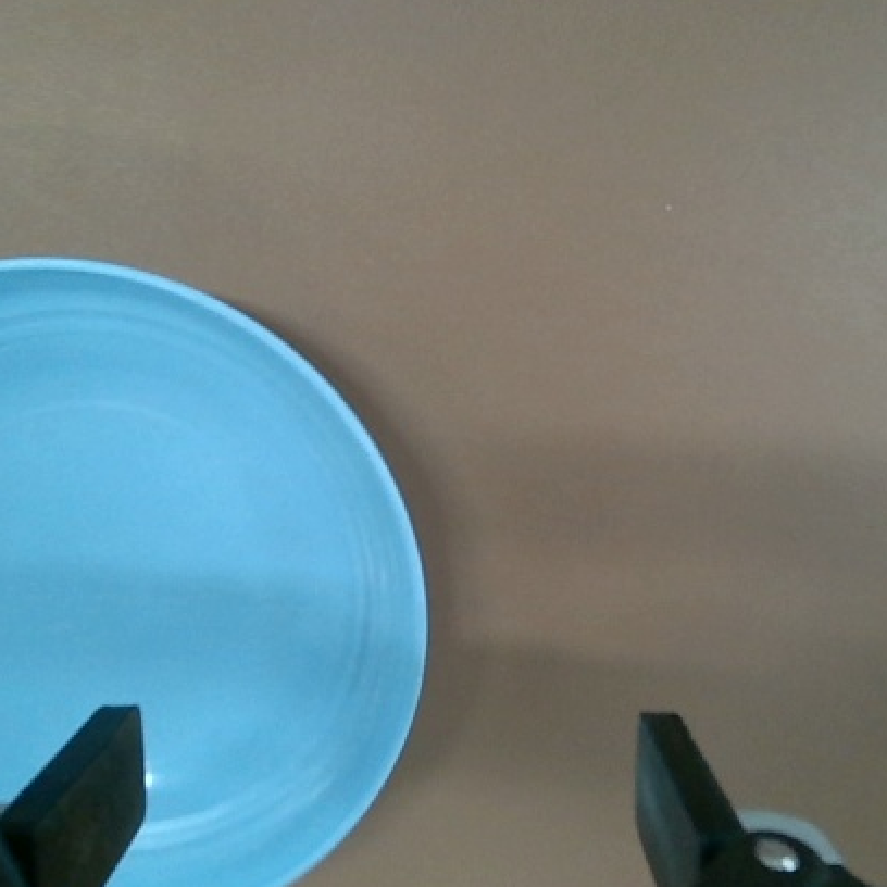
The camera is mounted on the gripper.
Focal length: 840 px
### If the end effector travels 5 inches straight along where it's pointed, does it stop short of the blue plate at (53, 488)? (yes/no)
No

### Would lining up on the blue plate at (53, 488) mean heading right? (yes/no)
No

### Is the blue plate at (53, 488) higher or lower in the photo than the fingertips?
Higher

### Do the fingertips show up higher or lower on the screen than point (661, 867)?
Higher

